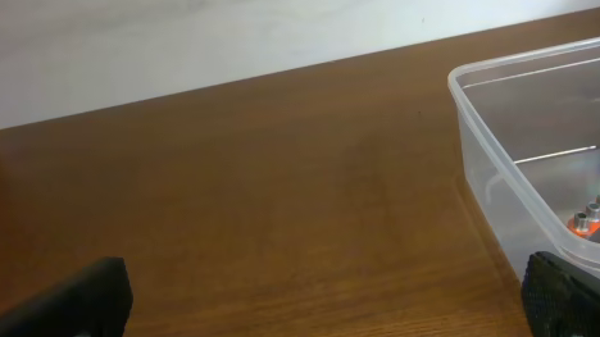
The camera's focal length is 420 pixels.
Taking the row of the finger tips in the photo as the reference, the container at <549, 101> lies above it.
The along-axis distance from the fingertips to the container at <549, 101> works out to 23.8 centimeters.
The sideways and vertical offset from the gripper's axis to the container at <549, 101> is 17.7 centimeters right and 5.4 centimeters down.
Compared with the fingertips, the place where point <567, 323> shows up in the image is lower.
